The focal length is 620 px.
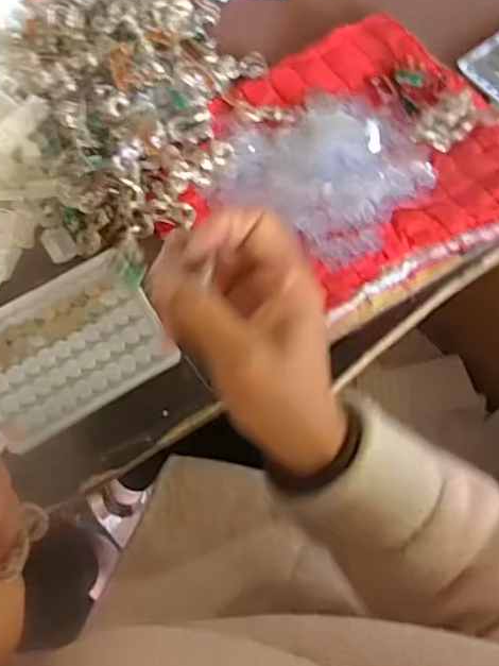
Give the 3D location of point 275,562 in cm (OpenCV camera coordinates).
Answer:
(1.5, 16.7, 50.4)

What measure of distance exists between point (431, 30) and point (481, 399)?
2.314 feet

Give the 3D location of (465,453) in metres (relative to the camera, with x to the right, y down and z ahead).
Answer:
(0.335, 0.180, 1.091)

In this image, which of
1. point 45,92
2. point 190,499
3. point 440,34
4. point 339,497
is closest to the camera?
point 339,497

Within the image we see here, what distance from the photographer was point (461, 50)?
22.90 inches

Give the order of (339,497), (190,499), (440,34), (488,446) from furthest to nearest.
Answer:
(488,446) > (440,34) > (190,499) > (339,497)

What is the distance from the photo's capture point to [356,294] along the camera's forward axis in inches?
19.55

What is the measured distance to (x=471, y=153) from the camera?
0.549m

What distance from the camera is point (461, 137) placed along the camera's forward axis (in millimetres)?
540

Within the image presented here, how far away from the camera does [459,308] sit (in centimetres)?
111.2

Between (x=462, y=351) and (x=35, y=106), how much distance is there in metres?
0.897

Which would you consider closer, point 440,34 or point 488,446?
point 440,34

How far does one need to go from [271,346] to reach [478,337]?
876mm

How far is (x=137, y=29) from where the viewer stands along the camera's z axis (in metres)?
0.463

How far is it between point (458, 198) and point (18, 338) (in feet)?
1.205

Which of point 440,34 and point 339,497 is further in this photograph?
point 440,34

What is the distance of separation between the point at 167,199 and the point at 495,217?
0.884ft

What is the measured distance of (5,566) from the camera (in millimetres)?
322

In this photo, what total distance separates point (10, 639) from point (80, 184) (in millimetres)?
286

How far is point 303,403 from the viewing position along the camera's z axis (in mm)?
311

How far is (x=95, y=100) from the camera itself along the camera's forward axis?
1.499ft

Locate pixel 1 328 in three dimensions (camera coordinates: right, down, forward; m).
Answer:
(-0.175, -0.004, 0.421)
